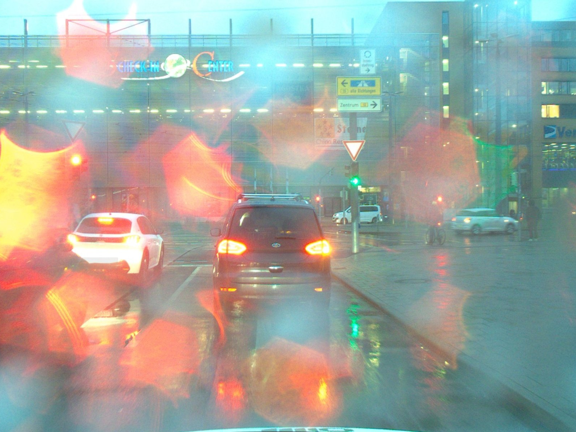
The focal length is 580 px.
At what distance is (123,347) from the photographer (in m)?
11.7

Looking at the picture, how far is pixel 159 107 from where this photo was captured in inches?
2956

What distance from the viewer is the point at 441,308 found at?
8910 mm

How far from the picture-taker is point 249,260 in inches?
322

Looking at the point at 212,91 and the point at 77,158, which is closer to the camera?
the point at 77,158

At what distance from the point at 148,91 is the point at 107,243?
220ft

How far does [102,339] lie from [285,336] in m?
5.34

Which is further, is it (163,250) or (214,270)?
(163,250)

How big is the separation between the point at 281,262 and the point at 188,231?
136 centimetres

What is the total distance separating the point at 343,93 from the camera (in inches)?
839

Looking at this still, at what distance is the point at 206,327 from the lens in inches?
315

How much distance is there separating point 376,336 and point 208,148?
69.1 m

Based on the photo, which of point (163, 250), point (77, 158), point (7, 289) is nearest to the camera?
point (7, 289)

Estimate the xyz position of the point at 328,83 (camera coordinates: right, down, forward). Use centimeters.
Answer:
(147, -462, 2129)

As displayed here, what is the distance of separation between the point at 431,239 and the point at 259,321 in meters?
18.8

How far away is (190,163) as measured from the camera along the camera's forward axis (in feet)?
248

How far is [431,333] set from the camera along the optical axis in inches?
293

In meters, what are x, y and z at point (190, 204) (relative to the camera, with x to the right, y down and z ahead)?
(-12.81, -1.48, 75.91)

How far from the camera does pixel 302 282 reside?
27.1 feet

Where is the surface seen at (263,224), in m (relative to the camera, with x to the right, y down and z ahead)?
(-0.35, 0.12, 8.26)

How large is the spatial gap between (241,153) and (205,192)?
22.8ft

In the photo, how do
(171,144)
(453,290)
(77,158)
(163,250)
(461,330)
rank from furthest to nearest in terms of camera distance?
1. (171,144)
2. (77,158)
3. (163,250)
4. (453,290)
5. (461,330)

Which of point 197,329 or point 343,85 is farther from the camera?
point 343,85
